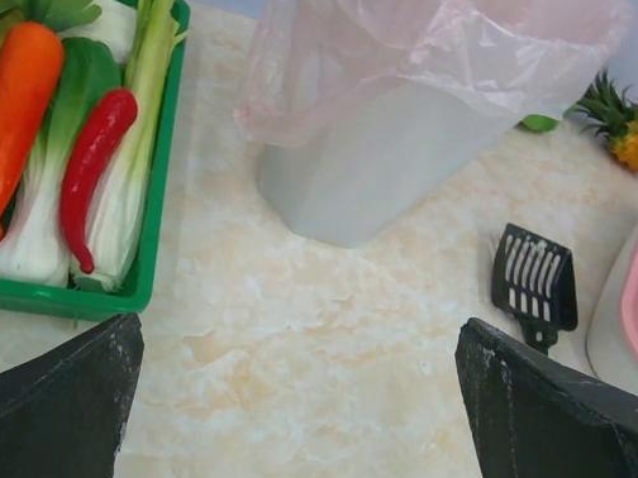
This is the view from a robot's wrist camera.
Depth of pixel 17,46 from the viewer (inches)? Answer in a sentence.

Pixel 17,46 has a depth from the camera of 16.2 in.

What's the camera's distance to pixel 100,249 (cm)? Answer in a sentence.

In camera coordinates, pixel 100,249 has a depth of 40.4 cm.

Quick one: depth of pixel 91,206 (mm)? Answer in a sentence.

The z-distance from the camera to pixel 91,206 is 421 mm.

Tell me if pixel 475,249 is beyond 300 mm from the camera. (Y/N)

Y

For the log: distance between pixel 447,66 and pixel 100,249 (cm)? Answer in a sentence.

The straight-line distance between pixel 447,66 and pixel 100,249 is 27.4 cm.

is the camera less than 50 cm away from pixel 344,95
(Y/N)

Y

